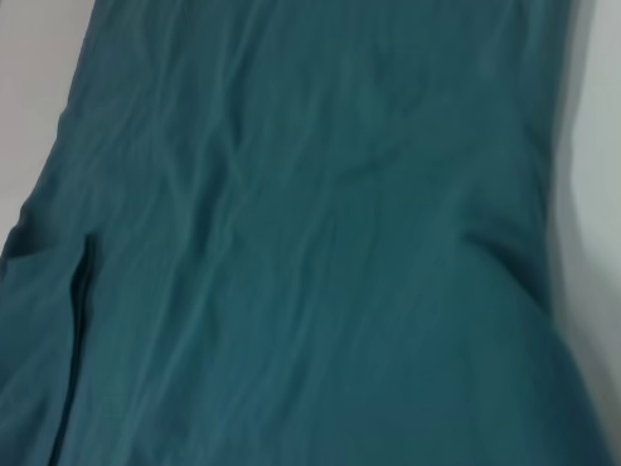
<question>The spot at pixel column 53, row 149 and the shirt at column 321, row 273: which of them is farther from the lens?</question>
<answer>The spot at pixel column 53, row 149.</answer>
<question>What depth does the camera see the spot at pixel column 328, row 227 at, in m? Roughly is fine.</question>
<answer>0.36m.</answer>
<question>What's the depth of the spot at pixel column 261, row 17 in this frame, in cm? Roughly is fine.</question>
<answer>50cm.</answer>
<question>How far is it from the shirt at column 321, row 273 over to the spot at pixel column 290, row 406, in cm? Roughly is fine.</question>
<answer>6cm.</answer>
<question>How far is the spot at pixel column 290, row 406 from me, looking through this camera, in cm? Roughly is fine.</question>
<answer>33cm.</answer>
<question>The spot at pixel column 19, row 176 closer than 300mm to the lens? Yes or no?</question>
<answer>No.</answer>
